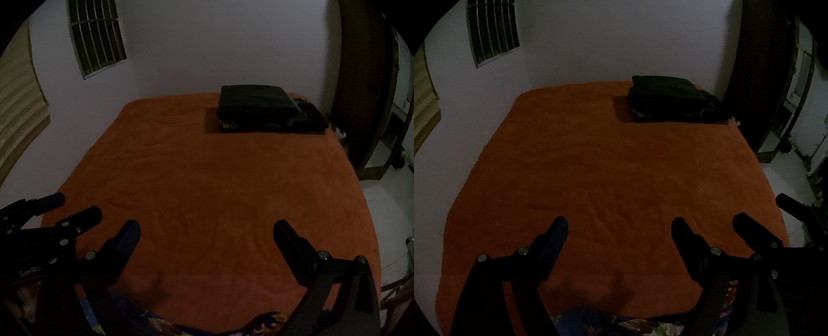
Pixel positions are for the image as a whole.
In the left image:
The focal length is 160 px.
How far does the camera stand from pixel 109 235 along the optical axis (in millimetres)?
313

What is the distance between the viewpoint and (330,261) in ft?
0.192
